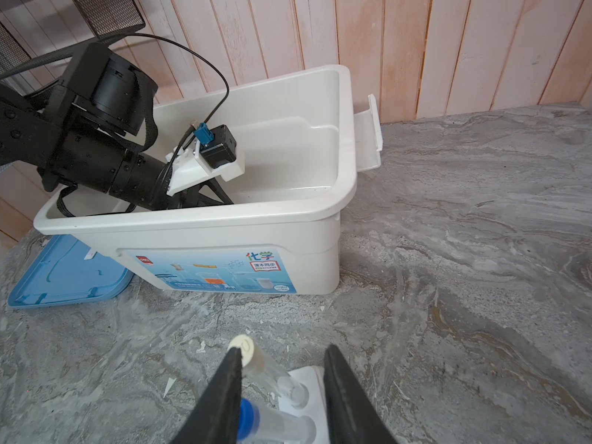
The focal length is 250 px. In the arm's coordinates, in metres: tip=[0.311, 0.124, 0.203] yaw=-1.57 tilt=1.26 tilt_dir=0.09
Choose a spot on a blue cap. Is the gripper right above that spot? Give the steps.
Blue cap: pixel (249, 414)
Spot straight below the gripper: (335, 428)
Gap right in the picture ≈ -0.001 m
Gap up in the picture ≈ -0.019 m, after correcting for the viewing angle (in raw pixels, the point is above the landing spot)
Picture right, in the arm's axes = (cos(yaw), sin(yaw)) = (cos(-1.57), sin(-1.57)) = (0.001, -1.000)
Picture up, in the arm's axes = (-sin(yaw), cos(yaw)) = (1.000, 0.001)
Move = gap right × picture right + gap up × picture up = -0.001 × (0.001, -1.000) + (-0.019) × (1.000, 0.001) = (-0.019, 0.001) m
Target = tip + move = (0.311, 0.124) + (-0.019, 0.001) = (0.292, 0.125) m
Distance to move = √((-0.019)² + 0.001²) = 0.019 m
Lined up (within 0.02 m)? 0.019 < 0.02, so yes
